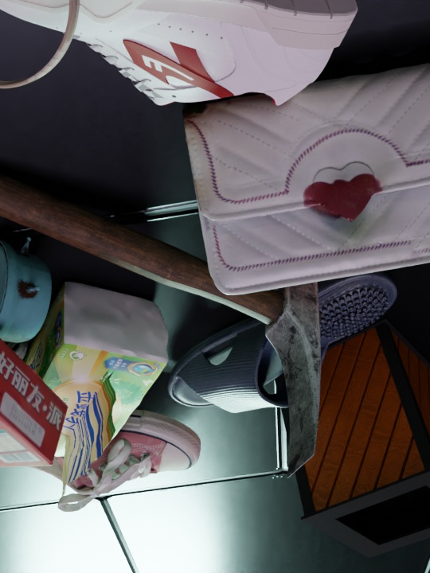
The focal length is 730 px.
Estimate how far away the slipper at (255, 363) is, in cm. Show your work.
Opposite edges: (171, 397), (397, 292)
True span across the line of sight ≈ 24.8 cm
Span in pixels = √((397 - 171)² + (397 - 292)²) = 249 px
Depth = focal length · true span / span in pixels = 730 · 24.8 / 249 = 72.7 cm
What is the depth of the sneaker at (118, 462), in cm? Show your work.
Opposite edges: (58, 501), (201, 446)
True span across the line of sight ≈ 17.6 cm
Span in pixels = √((201 - 58)² + (501 - 446)²) = 153 px
Depth = focal length · true span / span in pixels = 730 · 17.6 / 153 = 84.0 cm
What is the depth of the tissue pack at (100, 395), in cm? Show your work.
Opposite edges: (157, 307), (55, 475)
True span across the line of sight ≈ 18.9 cm
Span in pixels = √((157 - 55)² + (475 - 307)²) = 197 px
Depth = focal length · true span / span in pixels = 730 · 18.9 / 197 = 70.0 cm
